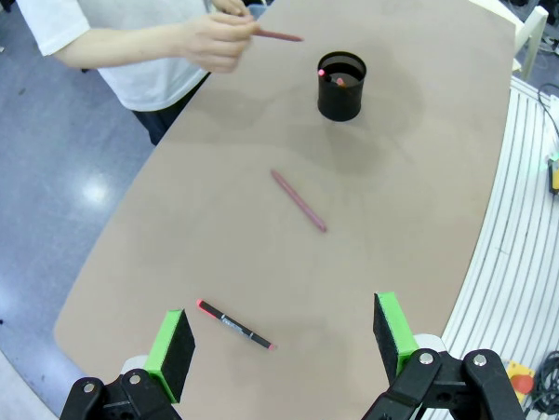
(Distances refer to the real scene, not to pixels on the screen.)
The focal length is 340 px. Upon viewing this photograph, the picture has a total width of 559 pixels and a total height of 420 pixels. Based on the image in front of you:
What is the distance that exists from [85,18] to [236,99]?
0.35 metres

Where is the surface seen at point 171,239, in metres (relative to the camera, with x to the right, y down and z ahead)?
(-0.187, 0.051, 0.564)

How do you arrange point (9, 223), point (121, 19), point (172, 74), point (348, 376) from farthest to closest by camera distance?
point (9, 223), point (172, 74), point (121, 19), point (348, 376)

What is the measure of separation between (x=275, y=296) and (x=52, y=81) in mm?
2724

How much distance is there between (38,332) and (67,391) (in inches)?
15.31

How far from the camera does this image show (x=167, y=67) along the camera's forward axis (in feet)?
2.36

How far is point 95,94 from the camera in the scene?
201.2cm

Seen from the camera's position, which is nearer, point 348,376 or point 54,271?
point 348,376

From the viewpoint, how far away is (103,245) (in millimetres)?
575

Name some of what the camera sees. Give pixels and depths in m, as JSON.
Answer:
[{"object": "holder", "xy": [340, 84], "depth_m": 0.561}, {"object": "black pen", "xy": [235, 325], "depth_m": 0.494}, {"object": "pink pen", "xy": [299, 199], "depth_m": 0.558}]

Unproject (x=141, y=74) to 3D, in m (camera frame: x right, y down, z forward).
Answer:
(-0.324, -0.322, 0.707)

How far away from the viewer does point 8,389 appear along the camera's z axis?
55.18 inches

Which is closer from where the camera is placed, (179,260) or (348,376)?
(348,376)

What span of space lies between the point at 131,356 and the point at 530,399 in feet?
2.64

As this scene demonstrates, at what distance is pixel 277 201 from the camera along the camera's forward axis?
0.57 m

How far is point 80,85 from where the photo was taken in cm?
207.5

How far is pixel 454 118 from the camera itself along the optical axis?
582mm

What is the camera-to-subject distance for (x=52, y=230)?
67.18 inches
